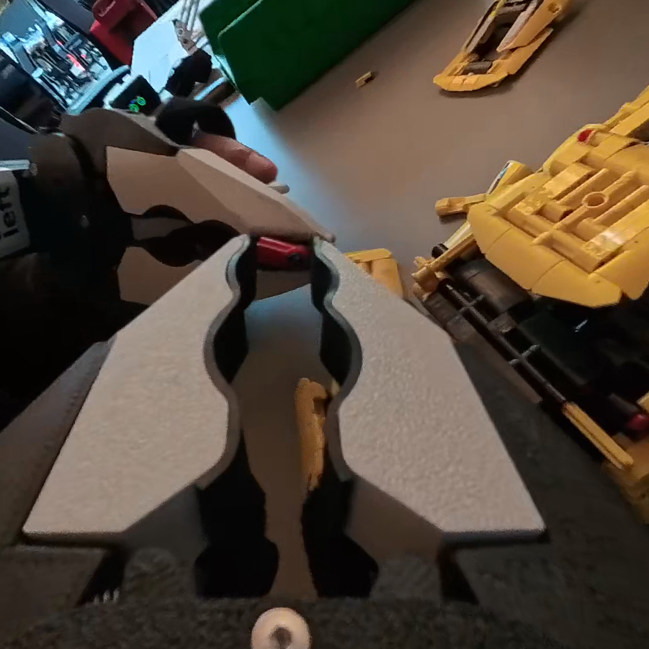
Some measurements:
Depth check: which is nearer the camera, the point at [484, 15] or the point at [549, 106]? the point at [549, 106]
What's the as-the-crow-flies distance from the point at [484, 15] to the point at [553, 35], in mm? 63 mm
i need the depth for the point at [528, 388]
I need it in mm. 166 mm
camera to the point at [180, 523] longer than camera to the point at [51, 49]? no
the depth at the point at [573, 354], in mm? 169 mm
